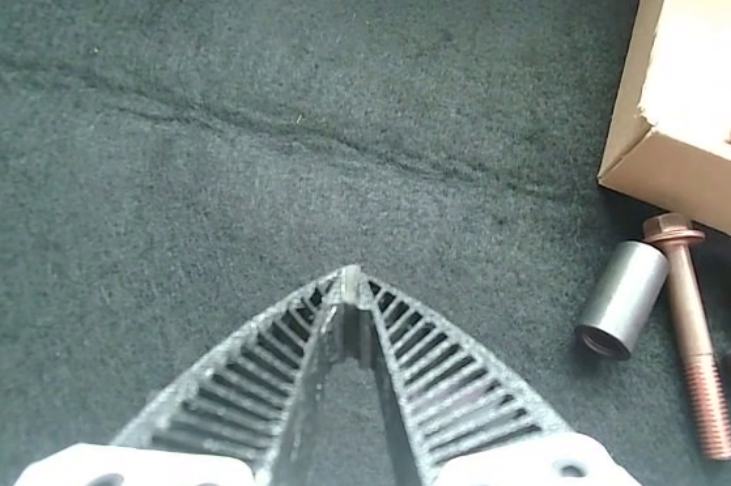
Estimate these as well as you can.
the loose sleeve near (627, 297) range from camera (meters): 0.180
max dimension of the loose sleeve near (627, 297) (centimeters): 3.8
